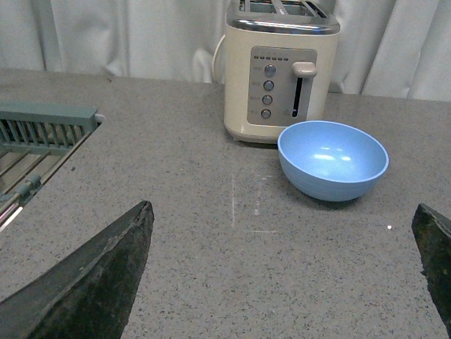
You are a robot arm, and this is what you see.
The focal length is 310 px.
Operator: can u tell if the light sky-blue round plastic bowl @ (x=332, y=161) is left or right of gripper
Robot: right
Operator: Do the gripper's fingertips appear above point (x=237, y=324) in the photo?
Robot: yes
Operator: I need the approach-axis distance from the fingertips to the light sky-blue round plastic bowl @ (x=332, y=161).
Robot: about 303mm
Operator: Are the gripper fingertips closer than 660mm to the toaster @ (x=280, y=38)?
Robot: yes
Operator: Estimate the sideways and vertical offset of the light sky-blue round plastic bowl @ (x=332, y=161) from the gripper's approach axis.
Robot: right 106mm; down 165mm
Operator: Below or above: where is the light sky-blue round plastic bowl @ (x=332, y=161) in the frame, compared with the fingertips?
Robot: above
